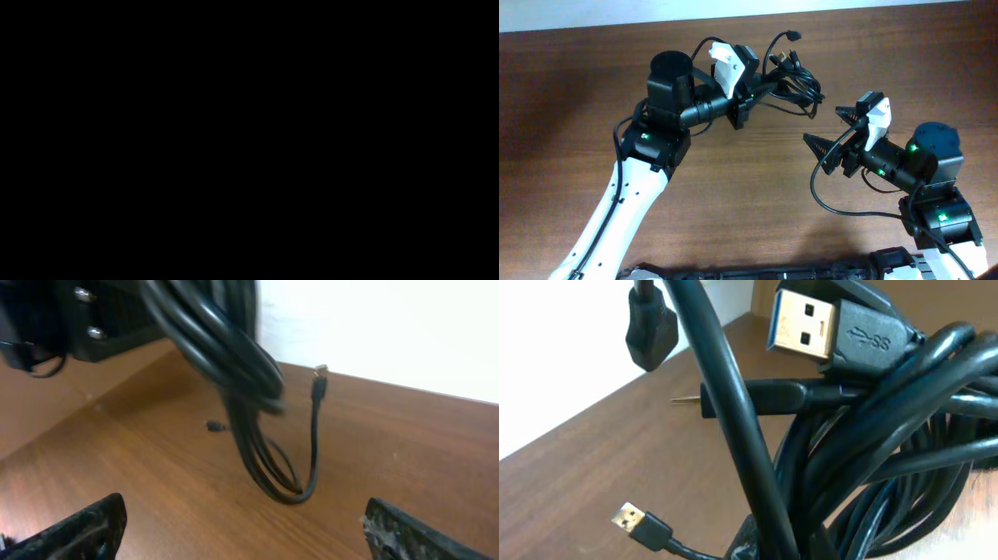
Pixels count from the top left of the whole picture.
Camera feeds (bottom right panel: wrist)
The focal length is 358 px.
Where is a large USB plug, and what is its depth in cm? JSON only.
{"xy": [812, 321], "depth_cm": 9.3}
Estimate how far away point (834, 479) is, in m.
0.093
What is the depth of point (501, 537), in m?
0.416
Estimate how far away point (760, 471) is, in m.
0.071
